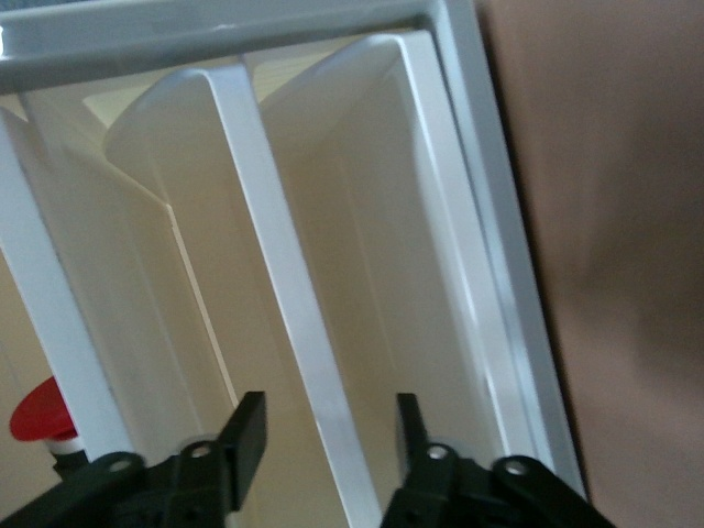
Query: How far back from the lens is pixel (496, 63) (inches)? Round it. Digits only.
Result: 6
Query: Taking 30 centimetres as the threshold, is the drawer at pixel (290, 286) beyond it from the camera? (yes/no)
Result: no
